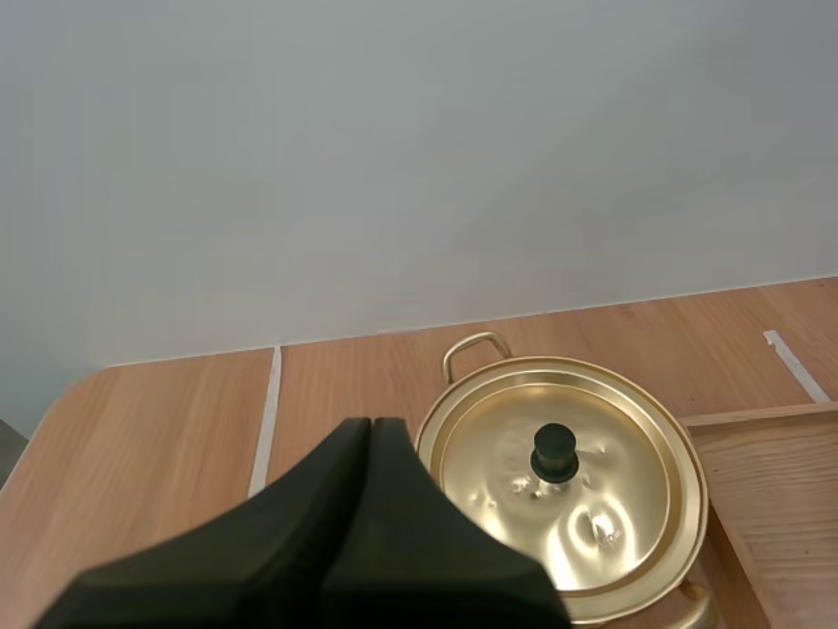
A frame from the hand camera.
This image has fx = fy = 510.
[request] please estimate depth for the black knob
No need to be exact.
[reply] 0.28 metres
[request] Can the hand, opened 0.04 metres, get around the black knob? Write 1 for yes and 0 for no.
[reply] 1
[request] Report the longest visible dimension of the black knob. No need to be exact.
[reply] 0.03 metres
